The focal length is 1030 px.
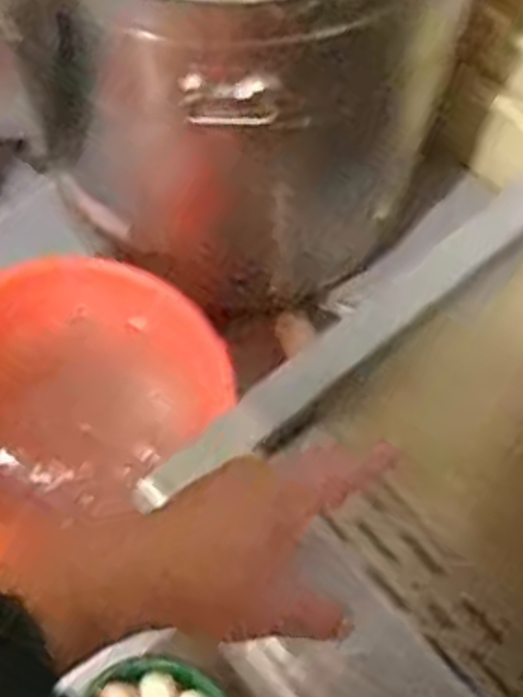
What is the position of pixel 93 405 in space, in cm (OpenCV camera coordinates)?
(-18.8, 6.2, 116.6)

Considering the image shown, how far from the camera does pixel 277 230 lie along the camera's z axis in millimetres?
1224

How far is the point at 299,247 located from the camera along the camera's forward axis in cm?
124.1

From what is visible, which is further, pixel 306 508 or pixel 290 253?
pixel 290 253

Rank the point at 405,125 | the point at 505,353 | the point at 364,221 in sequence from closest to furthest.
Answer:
the point at 505,353
the point at 405,125
the point at 364,221

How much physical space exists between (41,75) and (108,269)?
23.8cm

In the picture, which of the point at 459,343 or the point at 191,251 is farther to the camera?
the point at 191,251

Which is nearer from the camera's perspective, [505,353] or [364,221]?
[505,353]

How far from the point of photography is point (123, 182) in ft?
4.06

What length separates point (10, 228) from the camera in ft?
4.86

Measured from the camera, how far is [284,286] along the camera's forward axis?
128.2 centimetres

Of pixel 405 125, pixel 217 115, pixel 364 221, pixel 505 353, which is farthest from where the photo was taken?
pixel 364 221

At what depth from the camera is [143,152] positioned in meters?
1.18

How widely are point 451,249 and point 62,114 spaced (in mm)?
661

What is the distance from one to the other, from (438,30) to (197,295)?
48.4cm

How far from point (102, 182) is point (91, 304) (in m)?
0.18

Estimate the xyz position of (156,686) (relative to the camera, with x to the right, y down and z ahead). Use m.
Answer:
(-0.117, 0.371, 1.192)

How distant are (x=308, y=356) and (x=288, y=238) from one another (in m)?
0.59

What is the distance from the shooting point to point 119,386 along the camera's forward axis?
117.3 centimetres

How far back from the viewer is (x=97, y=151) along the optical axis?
1.22 meters

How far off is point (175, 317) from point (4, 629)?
77.5 cm

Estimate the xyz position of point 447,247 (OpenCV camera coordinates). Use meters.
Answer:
(0.123, -0.067, 0.684)

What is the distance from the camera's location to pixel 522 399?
77.9 centimetres
